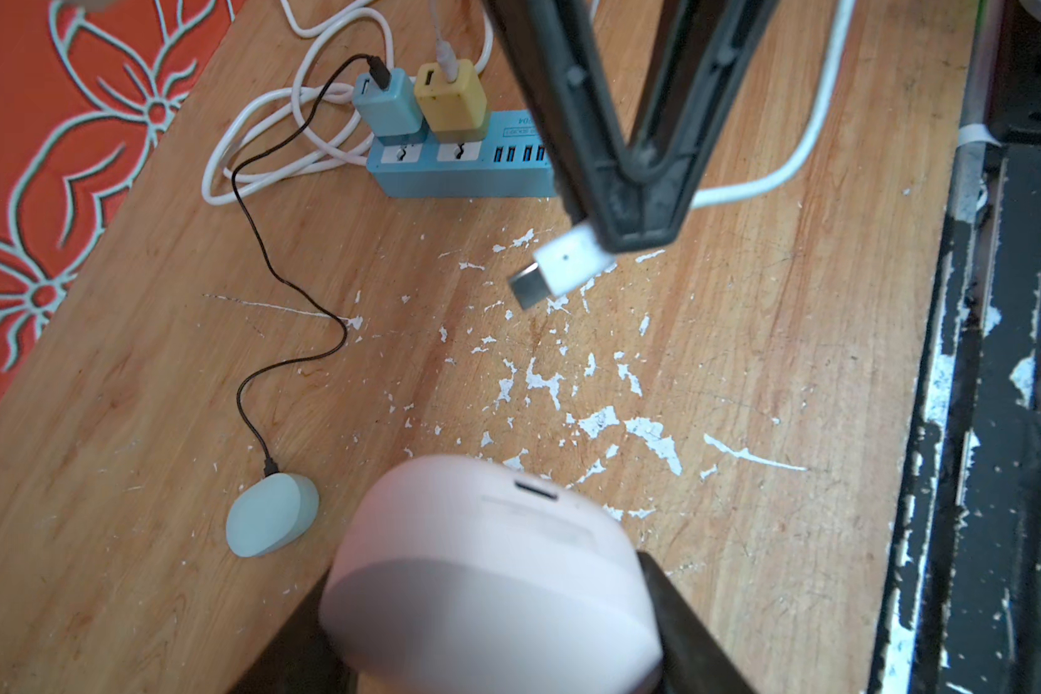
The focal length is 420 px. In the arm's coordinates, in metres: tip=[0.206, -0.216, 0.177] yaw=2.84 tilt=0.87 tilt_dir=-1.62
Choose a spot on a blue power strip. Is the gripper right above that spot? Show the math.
Blue power strip: at (500, 167)
Spot straight below the gripper: (493, 575)
Offset right in the picture: about -0.032 m
Offset up in the picture: about 0.226 m
Picture right, in the arm's axes = (cos(yaw), sin(yaw)) = (cos(2.84), sin(2.84)) = (-0.955, 0.297)
Picture up, in the arm's axes = (-sin(yaw), cos(yaw)) = (-0.297, -0.955)
Move = offset right * picture right + offset up * picture up = -0.032 * (-0.955, 0.297) + 0.226 * (-0.297, -0.955) = (-0.037, -0.225) m
Target = tip + move = (0.206, -0.216) + (-0.037, -0.225) = (0.169, -0.441) m
Distance to move = sqrt((-0.037)^2 + (-0.225)^2) = 0.228 m
Lined up (within 0.02 m)? 0.228 >= 0.02, so no
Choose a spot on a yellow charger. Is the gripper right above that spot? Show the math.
Yellow charger: at (454, 109)
Spot straight below the gripper: (493, 575)
Offset right in the picture: about -0.056 m
Offset up in the picture: about 0.251 m
Picture right, in the arm's axes = (cos(yaw), sin(yaw)) = (cos(2.84), sin(2.84)) = (-0.955, 0.297)
Picture up, in the arm's axes = (-sin(yaw), cos(yaw)) = (-0.297, -0.955)
Move = offset right * picture right + offset up * picture up = -0.056 * (-0.955, 0.297) + 0.251 * (-0.297, -0.955) = (-0.021, -0.256) m
Target = tip + move = (0.206, -0.216) + (-0.021, -0.256) = (0.185, -0.472) m
Distance to move = sqrt((-0.021)^2 + (-0.256)^2) = 0.257 m
Lined up (within 0.02 m)? 0.257 >= 0.02, so no
